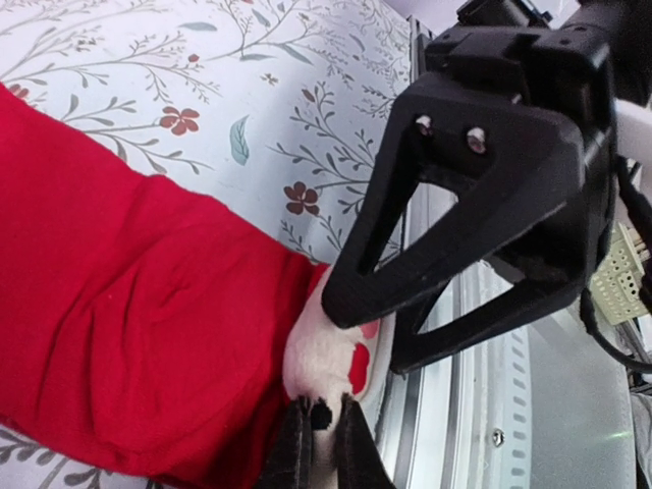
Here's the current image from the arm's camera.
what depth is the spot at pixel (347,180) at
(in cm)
Approx. 17.4 centimeters
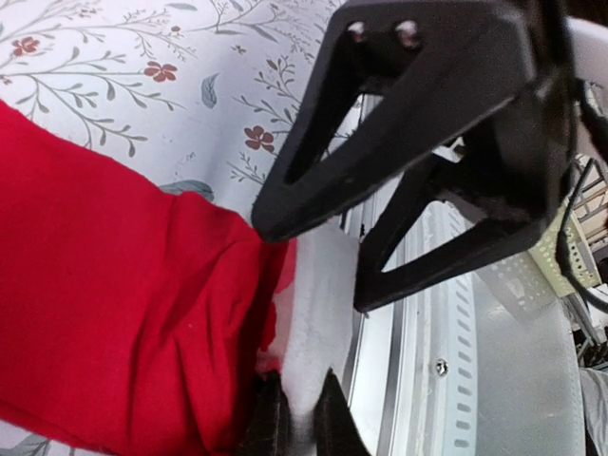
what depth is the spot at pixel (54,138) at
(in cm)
Approx. 8.6 centimeters
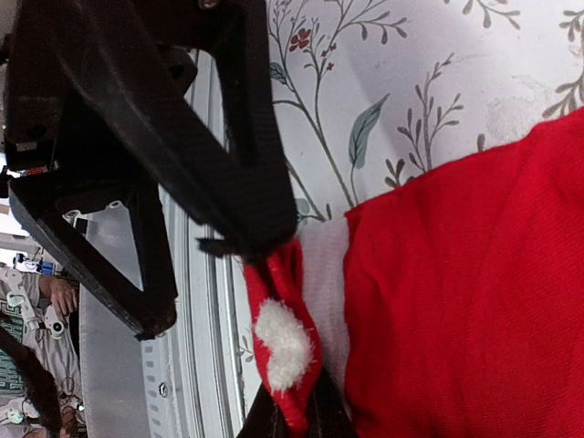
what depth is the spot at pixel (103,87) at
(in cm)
Approx. 4.2 centimeters
